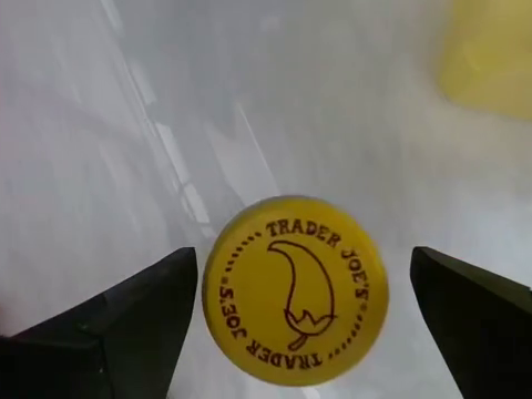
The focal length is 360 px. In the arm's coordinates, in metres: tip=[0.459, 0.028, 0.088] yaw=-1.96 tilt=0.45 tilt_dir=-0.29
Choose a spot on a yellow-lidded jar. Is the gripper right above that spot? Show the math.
Yellow-lidded jar: pixel (296, 290)
Going straight down, the gripper lands at: (308, 262)
Error right in the image ≈ -0.003 m
Error up in the image ≈ -0.005 m
Image right, in the arm's axes = (cos(yaw), sin(yaw)) = (cos(-1.96), sin(-1.96)) = (-0.379, -0.925)
Image up, in the arm's axes = (-sin(yaw), cos(yaw)) = (0.925, -0.379)
Move = error right * image right + error up * image up = -0.003 * (-0.379, -0.925) + (-0.005) * (0.925, -0.379) = (-0.003, 0.005) m
Goal = tip + move = (0.459, 0.028) + (-0.003, 0.005) = (0.456, 0.033) m
Length of the move = sqrt((-0.003)^2 + 0.005^2) = 0.006 m
Lined up (within 0.02 m)? 0.006 < 0.02, so yes
